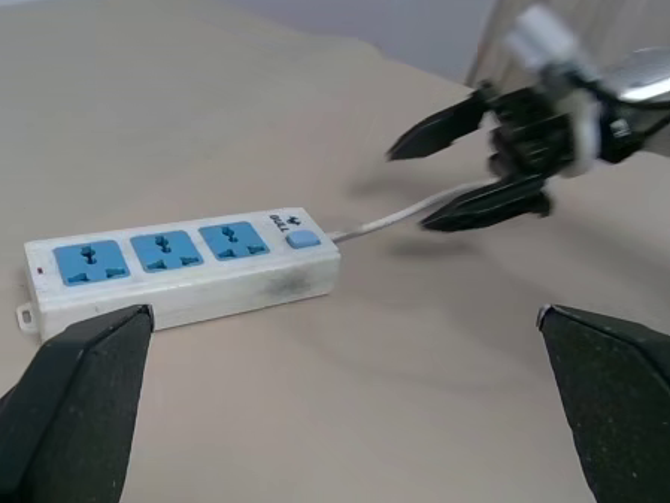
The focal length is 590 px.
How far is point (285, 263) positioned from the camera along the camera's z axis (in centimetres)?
35.4

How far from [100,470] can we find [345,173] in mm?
460

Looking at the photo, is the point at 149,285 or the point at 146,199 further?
the point at 146,199

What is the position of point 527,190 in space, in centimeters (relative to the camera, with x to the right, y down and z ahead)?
(12.2, -3.9, 38.9)

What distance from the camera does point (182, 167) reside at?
0.480 meters

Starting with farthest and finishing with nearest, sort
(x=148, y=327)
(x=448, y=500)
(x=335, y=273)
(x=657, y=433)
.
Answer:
1. (x=335, y=273)
2. (x=448, y=500)
3. (x=148, y=327)
4. (x=657, y=433)

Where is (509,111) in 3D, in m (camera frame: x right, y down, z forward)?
(0.118, -0.095, 0.416)

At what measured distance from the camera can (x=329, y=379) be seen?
1.066ft

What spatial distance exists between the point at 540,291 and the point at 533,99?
5.35 inches

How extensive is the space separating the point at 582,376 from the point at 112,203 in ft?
1.271

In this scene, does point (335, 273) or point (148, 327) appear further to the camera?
point (335, 273)

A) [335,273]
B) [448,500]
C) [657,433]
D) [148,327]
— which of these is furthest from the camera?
[335,273]

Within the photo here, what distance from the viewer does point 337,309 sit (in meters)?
0.375

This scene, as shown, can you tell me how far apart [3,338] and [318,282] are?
185 millimetres

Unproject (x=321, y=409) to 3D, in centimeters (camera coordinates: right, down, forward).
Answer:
(-0.7, 8.4, 30.7)

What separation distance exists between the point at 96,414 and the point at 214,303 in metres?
0.268

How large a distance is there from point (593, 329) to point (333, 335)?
274 mm

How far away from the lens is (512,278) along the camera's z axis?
445 millimetres

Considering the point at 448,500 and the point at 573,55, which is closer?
the point at 448,500

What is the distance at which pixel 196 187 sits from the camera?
46.0 cm

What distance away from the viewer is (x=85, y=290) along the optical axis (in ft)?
0.978

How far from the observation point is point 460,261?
447mm

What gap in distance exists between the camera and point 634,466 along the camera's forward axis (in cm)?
7.8
